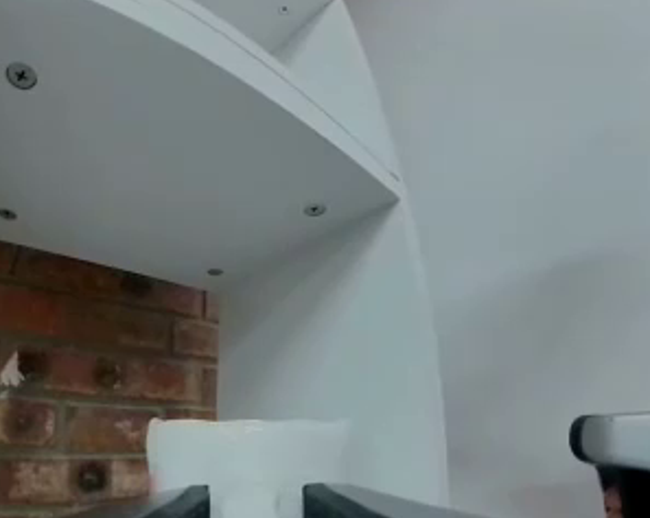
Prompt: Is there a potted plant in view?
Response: No, there isn't.

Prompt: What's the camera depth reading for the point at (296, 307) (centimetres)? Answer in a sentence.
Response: It's roughly 27.2 centimetres from the lens.

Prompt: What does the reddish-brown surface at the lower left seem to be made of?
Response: Bricks and mortar.

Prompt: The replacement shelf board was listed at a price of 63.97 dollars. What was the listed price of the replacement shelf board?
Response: The replacement shelf board was listed at 63.97 dollars.

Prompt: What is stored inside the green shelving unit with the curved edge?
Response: The shelving unit with the curved edge is white, not green, and its contents can't be made out clearly.

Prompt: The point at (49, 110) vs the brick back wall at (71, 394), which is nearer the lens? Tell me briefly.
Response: the point at (49, 110)

